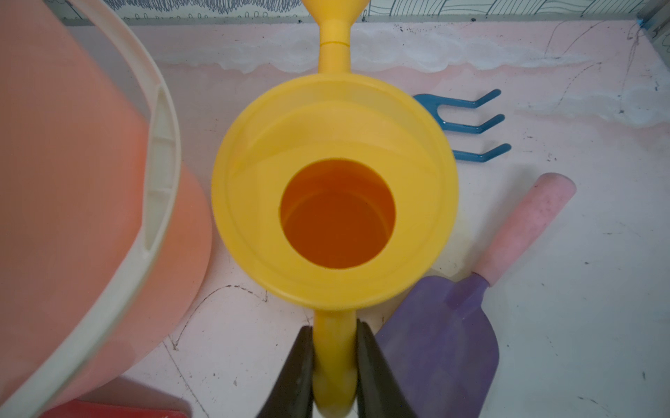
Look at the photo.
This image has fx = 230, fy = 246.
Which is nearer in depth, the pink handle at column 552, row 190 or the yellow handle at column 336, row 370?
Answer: the yellow handle
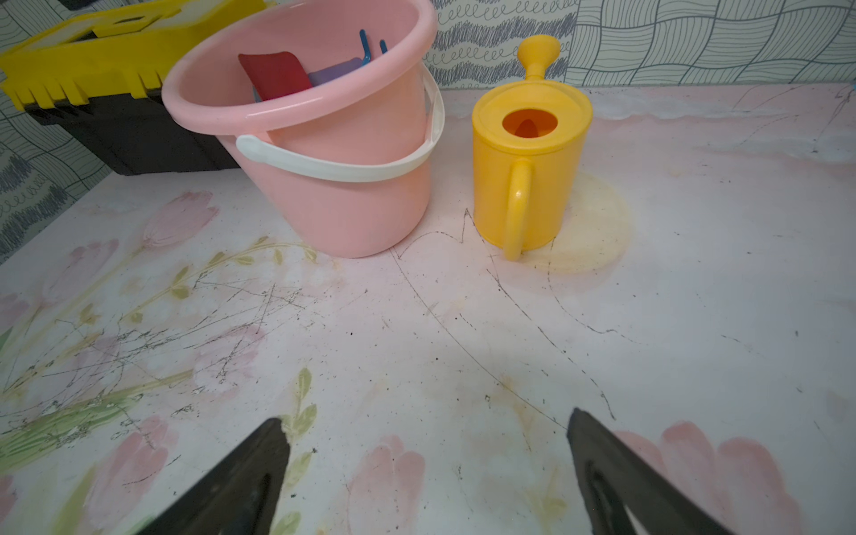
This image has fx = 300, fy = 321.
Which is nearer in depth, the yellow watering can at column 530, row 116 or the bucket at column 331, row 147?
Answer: the bucket
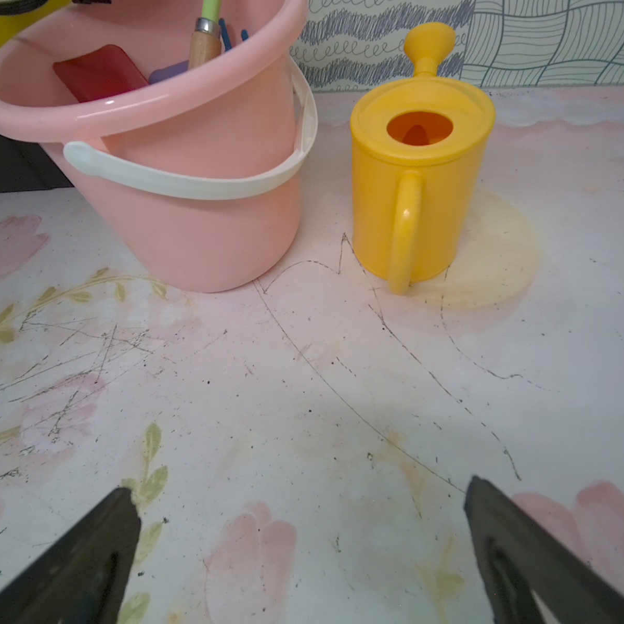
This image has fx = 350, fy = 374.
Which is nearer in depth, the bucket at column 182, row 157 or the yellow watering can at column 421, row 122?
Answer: the bucket
